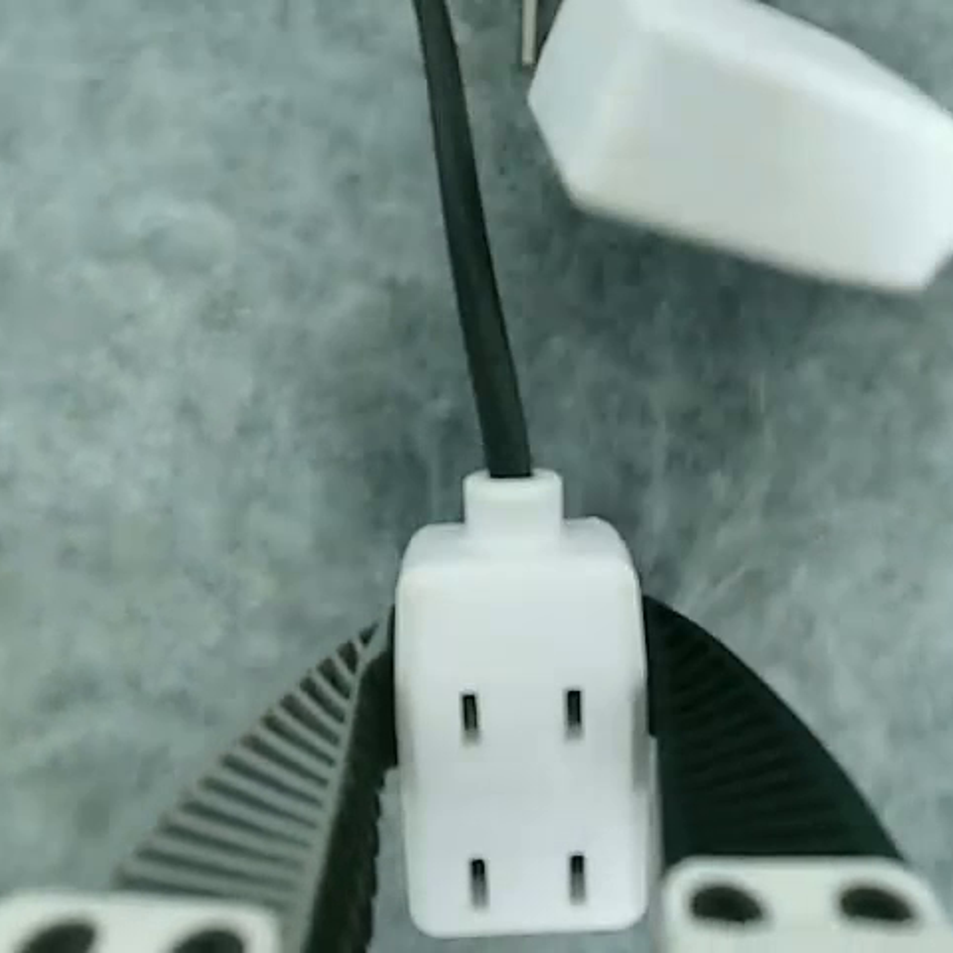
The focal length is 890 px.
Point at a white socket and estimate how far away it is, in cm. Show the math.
Location: (523, 765)
Edge pixels: (395, 708), (645, 695)
Apparent size = sqrt((645 - 395)**2 + (708 - 695)**2) = 250 px
True size ~ 2.9 cm
Distance from the camera = focal length * true size / apparent size = 890 * 2.9 / 250 = 10.3 cm
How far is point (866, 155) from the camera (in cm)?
9.5
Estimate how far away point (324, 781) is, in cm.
8.8
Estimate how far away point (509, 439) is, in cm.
10.4
